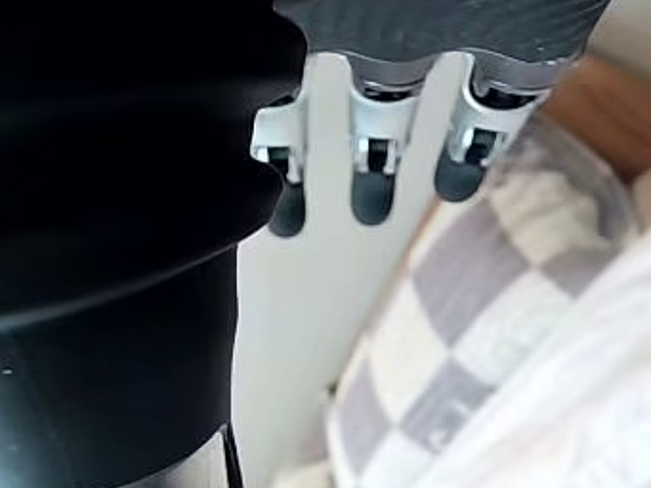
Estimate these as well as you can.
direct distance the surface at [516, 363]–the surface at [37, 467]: 62.4cm
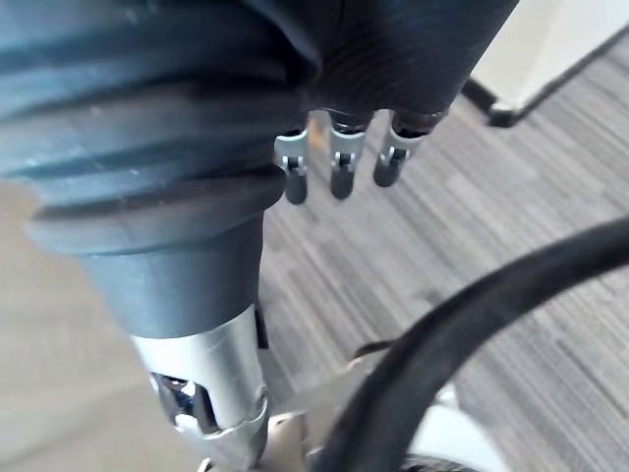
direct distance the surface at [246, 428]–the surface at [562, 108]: 89.0cm
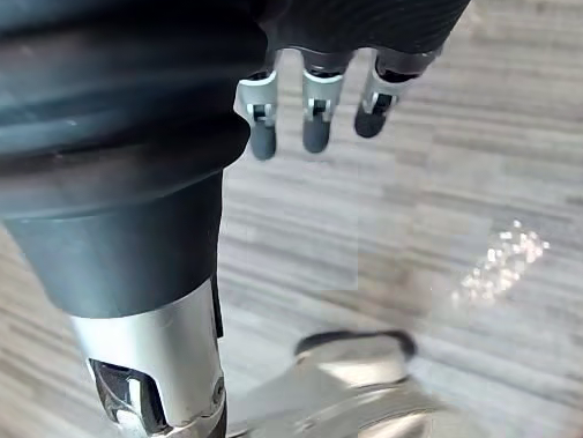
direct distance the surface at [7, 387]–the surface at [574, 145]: 124.3cm
